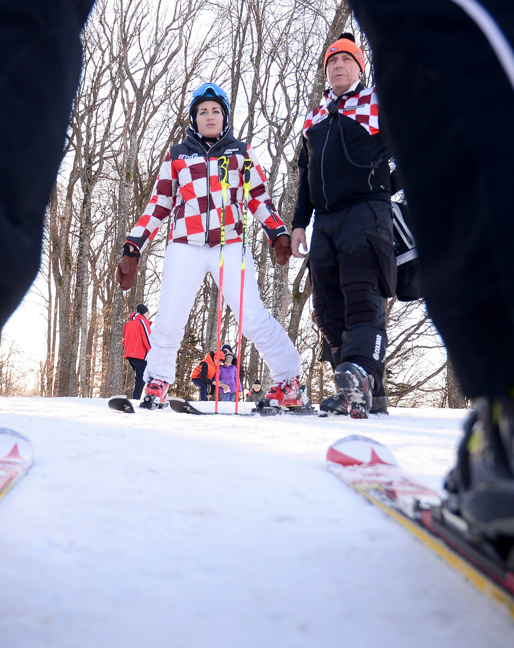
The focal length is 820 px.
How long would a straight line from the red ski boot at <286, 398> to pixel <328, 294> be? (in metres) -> Approximately 0.65 m
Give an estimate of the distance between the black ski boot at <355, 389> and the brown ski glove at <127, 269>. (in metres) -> Approximately 1.55 m
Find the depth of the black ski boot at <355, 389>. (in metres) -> Approximately 4.21 m
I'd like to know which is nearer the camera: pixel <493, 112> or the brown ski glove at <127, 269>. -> Pixel <493, 112>
